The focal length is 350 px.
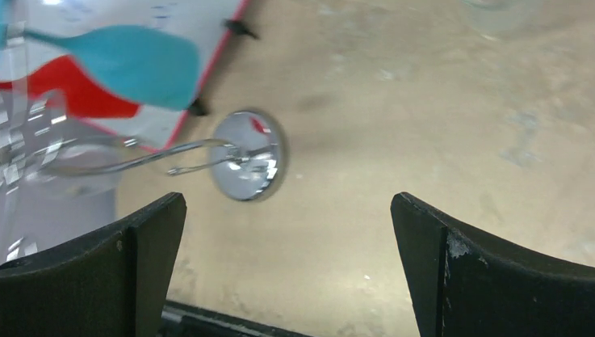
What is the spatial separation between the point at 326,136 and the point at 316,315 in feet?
0.835

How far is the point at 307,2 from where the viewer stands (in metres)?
0.500

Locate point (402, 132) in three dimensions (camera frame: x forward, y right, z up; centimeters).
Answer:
(43.2, 12.9, 4.5)

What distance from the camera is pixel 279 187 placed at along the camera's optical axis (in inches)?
20.87

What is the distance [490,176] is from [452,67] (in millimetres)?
130

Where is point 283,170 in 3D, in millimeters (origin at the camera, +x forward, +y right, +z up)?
(526, -21, -3)

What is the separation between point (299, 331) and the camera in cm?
51.5

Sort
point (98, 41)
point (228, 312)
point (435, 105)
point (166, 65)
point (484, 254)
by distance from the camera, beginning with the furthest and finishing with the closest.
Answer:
point (228, 312), point (435, 105), point (166, 65), point (98, 41), point (484, 254)

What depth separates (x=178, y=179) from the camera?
65.0 cm

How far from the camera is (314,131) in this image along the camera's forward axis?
0.497m

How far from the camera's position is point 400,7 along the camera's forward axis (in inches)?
16.98

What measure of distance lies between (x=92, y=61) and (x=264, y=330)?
1.452 feet

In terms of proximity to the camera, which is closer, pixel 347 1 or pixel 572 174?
pixel 572 174

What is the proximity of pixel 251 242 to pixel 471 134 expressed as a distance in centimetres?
35.2

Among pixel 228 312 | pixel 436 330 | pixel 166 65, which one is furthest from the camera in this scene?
pixel 228 312

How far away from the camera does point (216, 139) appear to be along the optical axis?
21.88 inches

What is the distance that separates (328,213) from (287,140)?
0.408 ft

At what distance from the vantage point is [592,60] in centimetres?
33.6

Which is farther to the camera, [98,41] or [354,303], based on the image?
[354,303]

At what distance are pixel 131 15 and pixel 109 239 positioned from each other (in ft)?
1.699

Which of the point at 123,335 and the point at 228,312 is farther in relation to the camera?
the point at 228,312

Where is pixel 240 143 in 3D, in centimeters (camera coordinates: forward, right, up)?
(53.8, -8.8, 3.9)

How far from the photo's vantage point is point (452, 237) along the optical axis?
9.6 centimetres
